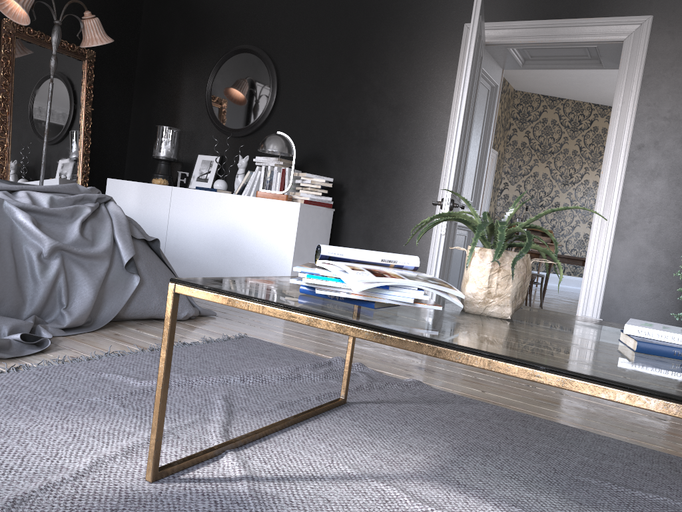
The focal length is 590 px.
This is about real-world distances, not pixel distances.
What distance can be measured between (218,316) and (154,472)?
8.49 ft

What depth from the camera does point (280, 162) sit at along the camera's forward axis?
5387 millimetres

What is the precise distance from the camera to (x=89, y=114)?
626 cm

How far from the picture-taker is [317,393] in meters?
2.59

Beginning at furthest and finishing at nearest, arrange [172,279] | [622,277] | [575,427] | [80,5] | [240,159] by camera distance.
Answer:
[80,5], [240,159], [622,277], [575,427], [172,279]

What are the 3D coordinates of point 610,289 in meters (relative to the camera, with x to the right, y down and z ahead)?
(1.98, 0.16, 4.34)

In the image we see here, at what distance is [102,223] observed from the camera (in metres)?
3.50

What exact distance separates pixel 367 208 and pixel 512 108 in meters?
7.89

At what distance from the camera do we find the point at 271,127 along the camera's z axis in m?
5.84

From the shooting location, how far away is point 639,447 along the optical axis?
251 centimetres

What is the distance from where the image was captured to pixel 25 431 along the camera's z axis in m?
1.81

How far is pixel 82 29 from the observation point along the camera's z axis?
5.46m

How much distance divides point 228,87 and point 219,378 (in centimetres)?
425

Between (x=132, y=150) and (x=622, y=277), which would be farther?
(x=132, y=150)

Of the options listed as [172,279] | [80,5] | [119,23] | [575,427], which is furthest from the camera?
[119,23]

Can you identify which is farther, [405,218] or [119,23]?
[119,23]

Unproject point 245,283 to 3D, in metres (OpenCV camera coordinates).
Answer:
(-0.27, 0.04, 1.67)

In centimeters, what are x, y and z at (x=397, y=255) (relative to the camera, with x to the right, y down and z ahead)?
(16, -4, 171)

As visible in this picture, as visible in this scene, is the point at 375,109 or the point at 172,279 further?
the point at 375,109

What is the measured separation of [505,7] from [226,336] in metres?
3.40

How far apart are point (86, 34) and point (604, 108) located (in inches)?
407

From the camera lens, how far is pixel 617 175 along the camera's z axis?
169 inches

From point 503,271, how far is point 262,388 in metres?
1.33
